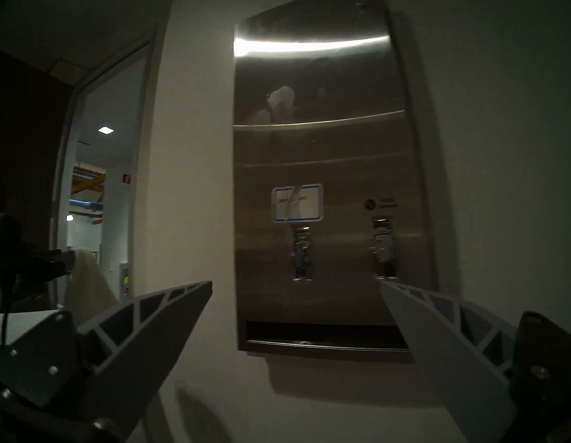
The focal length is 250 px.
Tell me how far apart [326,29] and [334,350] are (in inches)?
21.30

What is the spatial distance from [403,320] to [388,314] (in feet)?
0.879

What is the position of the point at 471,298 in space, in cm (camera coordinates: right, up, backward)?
(26.6, -11.1, -32.1)

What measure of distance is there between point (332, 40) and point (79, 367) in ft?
1.702

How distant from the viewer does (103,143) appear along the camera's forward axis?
285.8 centimetres

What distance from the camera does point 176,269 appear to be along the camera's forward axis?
0.546 m

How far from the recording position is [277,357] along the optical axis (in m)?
0.424

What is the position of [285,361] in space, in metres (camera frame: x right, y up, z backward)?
(-0.001, -0.241, -0.416)

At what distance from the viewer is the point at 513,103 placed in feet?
1.056

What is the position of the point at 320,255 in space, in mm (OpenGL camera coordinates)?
(52, -52, -373)

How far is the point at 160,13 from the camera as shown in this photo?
1.149 meters

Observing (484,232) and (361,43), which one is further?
(361,43)

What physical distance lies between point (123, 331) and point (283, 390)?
430 millimetres

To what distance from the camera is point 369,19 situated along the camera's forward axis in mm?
381

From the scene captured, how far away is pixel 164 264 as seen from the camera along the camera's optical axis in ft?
1.847

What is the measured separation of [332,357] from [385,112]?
0.372 m

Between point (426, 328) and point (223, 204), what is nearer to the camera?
point (426, 328)

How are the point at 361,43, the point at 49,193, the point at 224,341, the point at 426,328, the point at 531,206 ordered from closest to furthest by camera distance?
the point at 426,328, the point at 531,206, the point at 361,43, the point at 224,341, the point at 49,193

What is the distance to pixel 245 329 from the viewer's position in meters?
0.410

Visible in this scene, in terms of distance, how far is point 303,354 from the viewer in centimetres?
36.6

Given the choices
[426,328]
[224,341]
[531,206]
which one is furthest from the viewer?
[224,341]

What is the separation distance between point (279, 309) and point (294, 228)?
0.129 meters

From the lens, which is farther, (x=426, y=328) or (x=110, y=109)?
(x=110, y=109)
